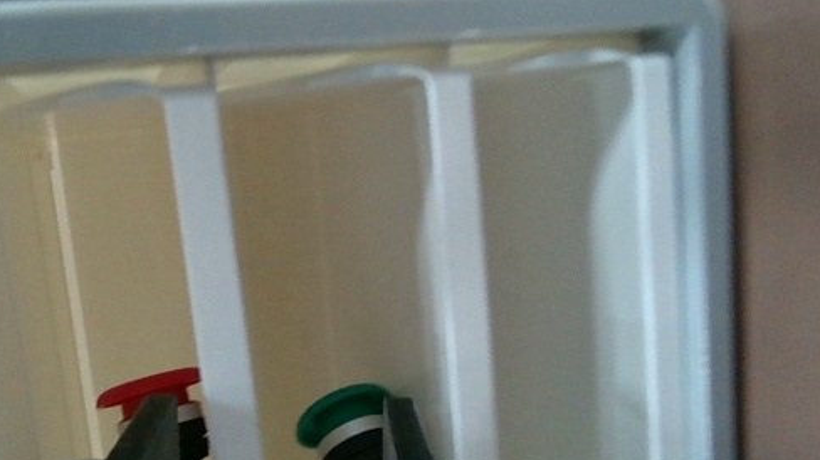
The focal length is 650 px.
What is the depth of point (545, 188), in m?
0.225
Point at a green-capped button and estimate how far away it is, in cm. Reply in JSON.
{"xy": [343, 412], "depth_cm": 23.4}
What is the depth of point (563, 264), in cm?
22.6
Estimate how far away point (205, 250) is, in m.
0.152
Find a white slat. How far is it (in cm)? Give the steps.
Location: (215, 350)
Opposite edges: (197, 351), (247, 344)
Size in the image = sqrt((247 - 197)**2 + (351 - 344)**2) = 50 px
True size ~ 1.2 cm
Distance = focal length * true size / size in the image = 650 * 1.2 / 50 = 15.6 cm
